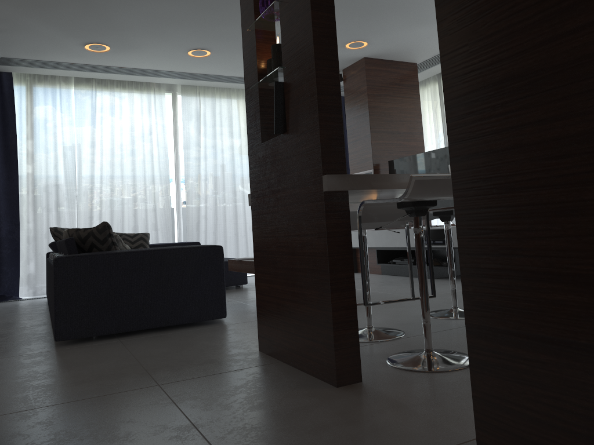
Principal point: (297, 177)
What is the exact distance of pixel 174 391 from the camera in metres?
1.89

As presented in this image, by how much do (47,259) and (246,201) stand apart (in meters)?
2.83

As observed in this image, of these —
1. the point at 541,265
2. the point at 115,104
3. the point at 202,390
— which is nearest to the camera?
the point at 541,265

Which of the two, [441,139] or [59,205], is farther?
[441,139]

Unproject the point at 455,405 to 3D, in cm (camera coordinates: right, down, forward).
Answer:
(48, 70, 157)

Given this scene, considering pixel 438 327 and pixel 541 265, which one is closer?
pixel 541 265

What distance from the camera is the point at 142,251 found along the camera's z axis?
312cm

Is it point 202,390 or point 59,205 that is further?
point 59,205

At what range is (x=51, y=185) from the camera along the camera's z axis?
6000mm

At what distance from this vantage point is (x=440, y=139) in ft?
23.3

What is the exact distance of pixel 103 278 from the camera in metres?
3.00

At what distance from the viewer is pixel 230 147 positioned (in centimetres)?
695

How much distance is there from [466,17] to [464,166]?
0.37 meters

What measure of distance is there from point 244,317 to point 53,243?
7.06 ft

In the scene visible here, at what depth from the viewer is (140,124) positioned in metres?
6.52

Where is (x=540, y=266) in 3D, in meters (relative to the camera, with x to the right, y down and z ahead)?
(0.51, 0.19, 1.08)

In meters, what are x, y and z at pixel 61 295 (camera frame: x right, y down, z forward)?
(-1.33, 0.67, 2.89)

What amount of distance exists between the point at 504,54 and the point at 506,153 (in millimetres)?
225

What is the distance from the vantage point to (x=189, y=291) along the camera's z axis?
321 centimetres

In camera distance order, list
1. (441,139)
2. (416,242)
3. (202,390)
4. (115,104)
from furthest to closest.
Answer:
1. (441,139)
2. (115,104)
3. (416,242)
4. (202,390)

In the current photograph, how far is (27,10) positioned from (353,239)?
4127mm

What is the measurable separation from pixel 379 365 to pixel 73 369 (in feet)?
4.52

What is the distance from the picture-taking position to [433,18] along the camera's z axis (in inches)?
198
